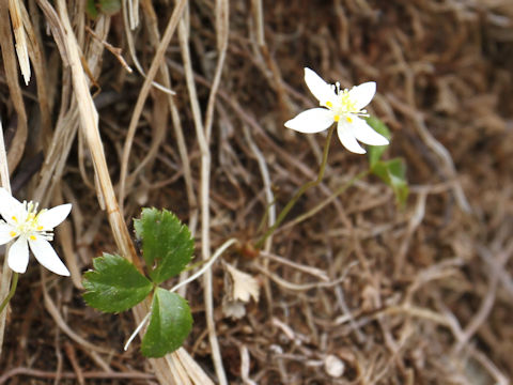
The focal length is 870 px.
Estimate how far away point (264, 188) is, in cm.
16.2
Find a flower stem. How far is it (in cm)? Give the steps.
Pixel: (299, 191)
Edge pixels: (259, 248), (336, 125)
Apparent size = √((336 − 259)² + (248 − 125)²) = 145 px
Actual size ≈ 2.4 cm
Distance = focal length × actual size ÷ apparent size = 870 × 2.4 ÷ 145 = 14.4 cm
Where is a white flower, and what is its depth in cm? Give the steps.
Pixel: (339, 112)
Edge pixels: (305, 81), (387, 139)
Apparent size = √((387 − 305)² + (139 − 81)²) = 100 px
Actual size ≈ 1.5 cm
Distance = focal length × actual size ÷ apparent size = 870 × 1.5 ÷ 100 = 13.1 cm
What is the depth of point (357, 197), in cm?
17.6
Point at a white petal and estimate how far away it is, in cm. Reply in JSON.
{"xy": [311, 121], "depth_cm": 13.1}
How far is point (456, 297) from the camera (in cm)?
19.1
